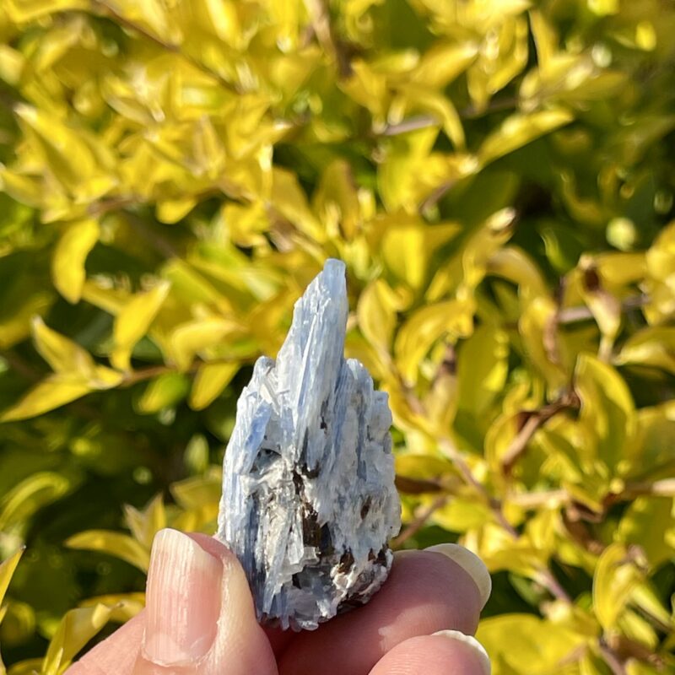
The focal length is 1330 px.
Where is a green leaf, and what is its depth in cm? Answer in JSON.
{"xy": [605, 409], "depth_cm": 39.9}
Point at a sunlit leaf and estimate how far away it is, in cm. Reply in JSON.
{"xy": [521, 132], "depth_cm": 42.2}
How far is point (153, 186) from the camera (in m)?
0.428
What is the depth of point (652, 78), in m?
0.499
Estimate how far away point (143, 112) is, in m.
0.423
